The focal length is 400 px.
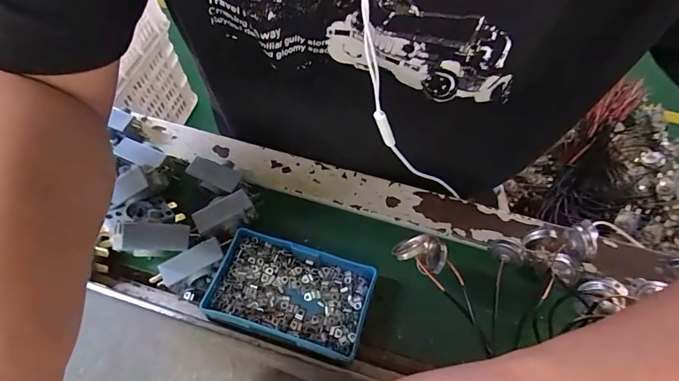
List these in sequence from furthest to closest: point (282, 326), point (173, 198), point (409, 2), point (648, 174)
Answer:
point (648, 174) → point (173, 198) → point (282, 326) → point (409, 2)

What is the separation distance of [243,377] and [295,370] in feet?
0.110

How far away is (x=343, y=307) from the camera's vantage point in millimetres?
306

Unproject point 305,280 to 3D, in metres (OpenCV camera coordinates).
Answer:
(-0.027, 0.071, 0.318)

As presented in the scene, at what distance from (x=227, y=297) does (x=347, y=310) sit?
0.090m

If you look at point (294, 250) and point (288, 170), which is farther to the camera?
point (288, 170)

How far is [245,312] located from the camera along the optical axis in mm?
301

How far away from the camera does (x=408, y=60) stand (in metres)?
0.254

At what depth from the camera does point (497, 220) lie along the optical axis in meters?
0.345

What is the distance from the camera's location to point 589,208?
2.368 ft

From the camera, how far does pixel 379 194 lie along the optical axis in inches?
14.13

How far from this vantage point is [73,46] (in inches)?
8.64

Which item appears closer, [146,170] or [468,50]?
[468,50]

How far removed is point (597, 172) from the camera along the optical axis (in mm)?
793

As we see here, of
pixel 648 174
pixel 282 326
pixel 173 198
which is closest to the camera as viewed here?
pixel 282 326

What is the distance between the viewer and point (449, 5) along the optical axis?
0.218 m

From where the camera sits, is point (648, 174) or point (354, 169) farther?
point (648, 174)

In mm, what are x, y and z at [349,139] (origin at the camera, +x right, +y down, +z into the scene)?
(9, -47, 368)

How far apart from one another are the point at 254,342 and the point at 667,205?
2.241 ft

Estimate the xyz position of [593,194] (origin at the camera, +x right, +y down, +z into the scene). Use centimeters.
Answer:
(48.2, 0.8, 76.6)

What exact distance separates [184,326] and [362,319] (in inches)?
4.86

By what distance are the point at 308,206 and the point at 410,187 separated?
3.68 inches

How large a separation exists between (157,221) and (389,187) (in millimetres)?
192
